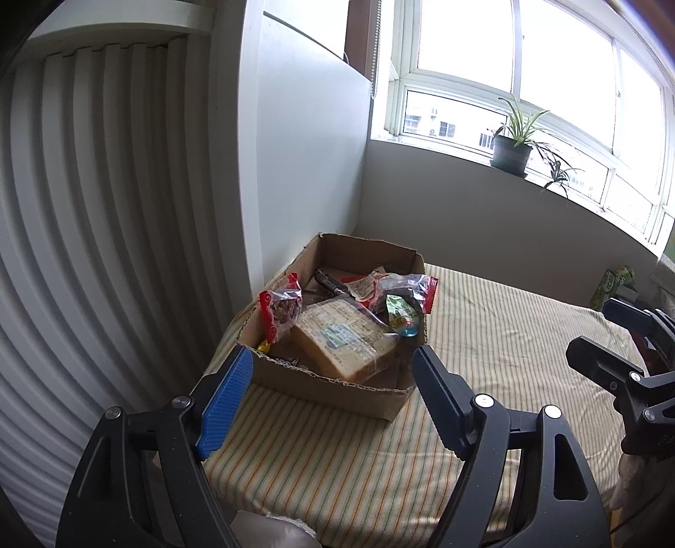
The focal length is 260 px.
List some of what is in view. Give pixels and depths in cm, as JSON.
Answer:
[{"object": "snacks", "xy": [338, 325], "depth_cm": 27.5}, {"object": "cardboard box", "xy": [338, 386], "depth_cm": 19.4}]

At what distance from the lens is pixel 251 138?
23.4 centimetres

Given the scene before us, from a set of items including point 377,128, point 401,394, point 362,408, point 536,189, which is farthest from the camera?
point 377,128

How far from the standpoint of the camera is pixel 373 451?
0.20 metres

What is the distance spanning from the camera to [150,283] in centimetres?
29.8

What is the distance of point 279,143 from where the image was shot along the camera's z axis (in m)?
0.30

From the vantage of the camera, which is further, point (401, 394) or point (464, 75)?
point (464, 75)

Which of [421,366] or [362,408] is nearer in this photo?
[421,366]

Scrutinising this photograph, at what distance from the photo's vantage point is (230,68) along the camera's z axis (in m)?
0.17

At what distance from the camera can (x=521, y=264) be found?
0.78m

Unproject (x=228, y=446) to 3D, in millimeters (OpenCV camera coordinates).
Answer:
(-95, 153, 190)

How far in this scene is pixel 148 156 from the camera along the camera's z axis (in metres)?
0.23

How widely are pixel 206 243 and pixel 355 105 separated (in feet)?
1.71

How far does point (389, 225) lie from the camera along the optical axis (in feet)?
2.92

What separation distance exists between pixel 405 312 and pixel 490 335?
0.17m

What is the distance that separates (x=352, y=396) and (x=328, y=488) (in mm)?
87

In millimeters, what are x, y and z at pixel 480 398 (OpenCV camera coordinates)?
(48, 39, 69)

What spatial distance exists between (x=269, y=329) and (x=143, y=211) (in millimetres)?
222
